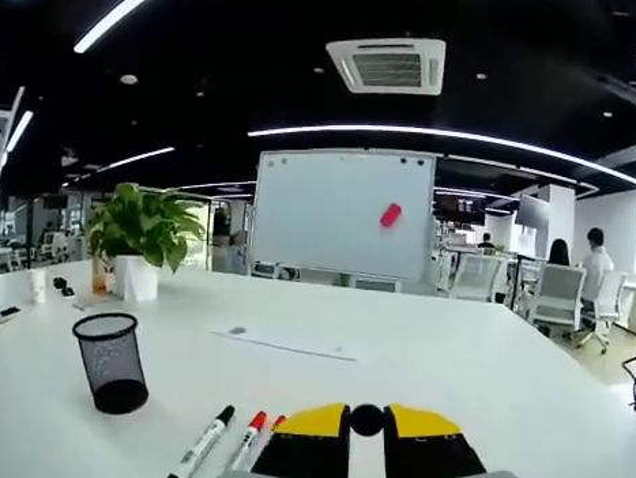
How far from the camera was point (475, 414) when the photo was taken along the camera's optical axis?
0.863 feet

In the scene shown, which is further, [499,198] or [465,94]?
[499,198]

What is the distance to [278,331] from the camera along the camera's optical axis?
55.8cm

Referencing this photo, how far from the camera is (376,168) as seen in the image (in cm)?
130.0

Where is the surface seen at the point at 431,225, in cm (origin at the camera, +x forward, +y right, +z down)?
(120.5, 49.8, -6.9)

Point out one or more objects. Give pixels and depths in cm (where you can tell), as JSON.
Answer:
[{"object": "whiteboard", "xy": [342, 215], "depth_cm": 134.7}, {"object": "pen holder", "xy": [112, 361]}]

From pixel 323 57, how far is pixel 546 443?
298.3 cm

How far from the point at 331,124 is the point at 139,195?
3720 millimetres

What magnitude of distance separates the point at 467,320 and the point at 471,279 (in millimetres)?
1872

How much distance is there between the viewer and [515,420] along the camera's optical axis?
234mm

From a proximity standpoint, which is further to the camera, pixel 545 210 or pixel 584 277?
pixel 545 210

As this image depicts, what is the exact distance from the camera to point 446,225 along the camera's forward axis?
10.746 ft

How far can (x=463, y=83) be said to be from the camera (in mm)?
2477

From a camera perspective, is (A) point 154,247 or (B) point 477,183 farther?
(B) point 477,183

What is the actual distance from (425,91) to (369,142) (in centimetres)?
220.9

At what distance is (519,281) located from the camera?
2825 mm

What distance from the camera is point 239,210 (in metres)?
5.645

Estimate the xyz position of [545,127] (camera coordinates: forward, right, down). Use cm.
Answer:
(273.3, 292.4, -164.9)
